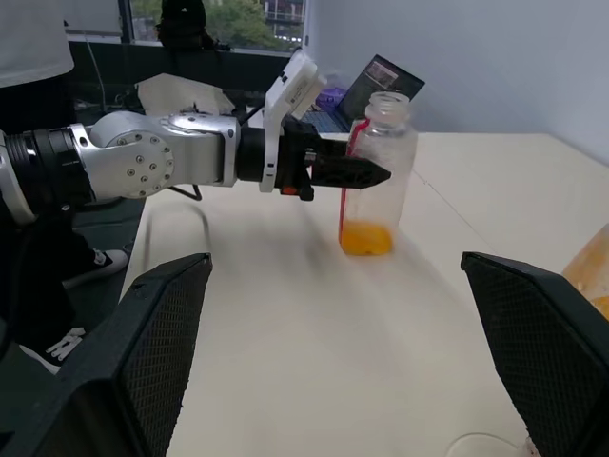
How far from the camera would you say the little orange drink near (366, 238) is?
39.0 centimetres.

How far from the camera would you say the surface at (339, 234) is?
41.1 centimetres.

How far from the camera would you say the surface at (166, 281) is?
7.5 centimetres.

How far from the camera would you say the surface at (203, 176) is?
33.5 centimetres.

